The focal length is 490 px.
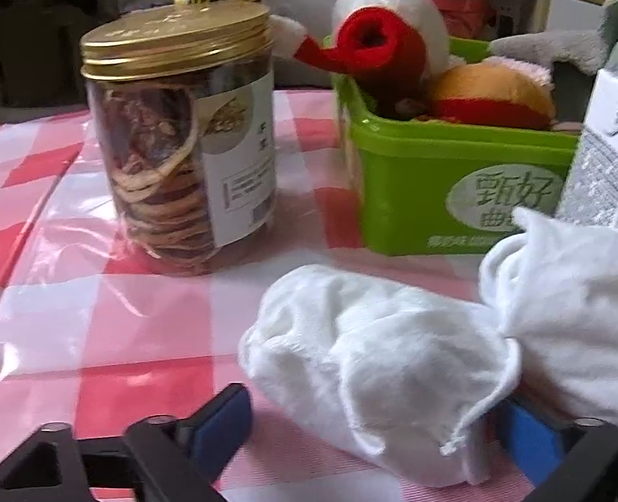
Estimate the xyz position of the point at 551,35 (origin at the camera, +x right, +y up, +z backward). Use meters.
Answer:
(0.141, 0.134, -0.245)

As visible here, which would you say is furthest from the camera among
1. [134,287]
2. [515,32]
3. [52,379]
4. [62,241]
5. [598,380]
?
[515,32]

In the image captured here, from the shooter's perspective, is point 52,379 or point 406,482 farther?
point 52,379

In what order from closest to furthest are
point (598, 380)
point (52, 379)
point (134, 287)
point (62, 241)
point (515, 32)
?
1. point (598, 380)
2. point (52, 379)
3. point (134, 287)
4. point (62, 241)
5. point (515, 32)

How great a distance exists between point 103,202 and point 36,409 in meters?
0.146

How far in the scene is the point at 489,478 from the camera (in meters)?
0.131

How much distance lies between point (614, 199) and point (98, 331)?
207mm

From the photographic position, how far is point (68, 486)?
0.068 m

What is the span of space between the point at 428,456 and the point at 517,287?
0.184 ft

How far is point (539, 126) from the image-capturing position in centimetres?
21.1

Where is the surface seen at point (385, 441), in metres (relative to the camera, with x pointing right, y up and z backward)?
(0.020, -0.051, -0.122)

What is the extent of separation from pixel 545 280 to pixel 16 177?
0.345 metres

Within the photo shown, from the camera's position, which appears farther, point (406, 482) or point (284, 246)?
point (284, 246)

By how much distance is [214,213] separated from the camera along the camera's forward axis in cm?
20.6

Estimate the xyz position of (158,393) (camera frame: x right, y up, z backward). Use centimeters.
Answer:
(-5.6, -5.1, -16.6)

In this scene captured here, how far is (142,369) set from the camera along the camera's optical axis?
0.575 ft

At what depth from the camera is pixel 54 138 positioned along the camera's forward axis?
360 millimetres

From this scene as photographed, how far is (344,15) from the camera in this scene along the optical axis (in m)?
0.252

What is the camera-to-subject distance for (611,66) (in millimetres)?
204

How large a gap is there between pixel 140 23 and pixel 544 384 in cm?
20.8

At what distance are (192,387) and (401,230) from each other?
0.373 ft

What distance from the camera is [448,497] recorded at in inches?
5.08

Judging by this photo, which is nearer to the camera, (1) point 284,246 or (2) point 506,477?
(2) point 506,477
